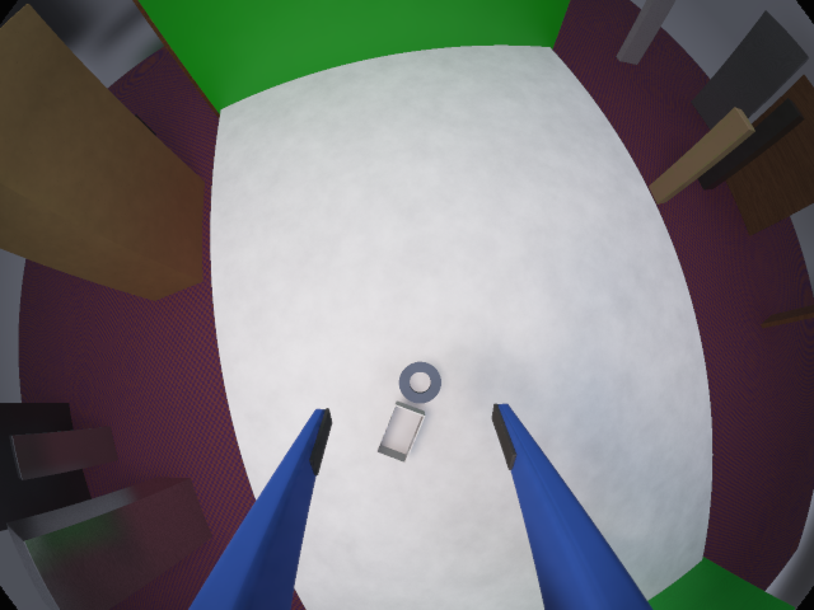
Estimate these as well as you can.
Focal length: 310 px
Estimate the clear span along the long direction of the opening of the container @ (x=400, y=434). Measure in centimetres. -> 7.4
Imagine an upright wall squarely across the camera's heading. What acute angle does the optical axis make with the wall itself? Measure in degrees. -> 11
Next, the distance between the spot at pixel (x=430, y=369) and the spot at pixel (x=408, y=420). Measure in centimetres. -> 8.8
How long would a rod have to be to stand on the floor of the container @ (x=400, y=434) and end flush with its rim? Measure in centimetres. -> 4.1
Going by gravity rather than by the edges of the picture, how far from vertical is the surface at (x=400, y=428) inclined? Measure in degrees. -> 90
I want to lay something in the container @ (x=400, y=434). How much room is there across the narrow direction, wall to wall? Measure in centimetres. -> 4.2
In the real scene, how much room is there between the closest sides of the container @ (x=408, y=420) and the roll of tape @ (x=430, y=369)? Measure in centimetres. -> 0.9
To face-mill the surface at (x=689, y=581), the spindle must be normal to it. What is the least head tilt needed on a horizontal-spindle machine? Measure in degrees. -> 1
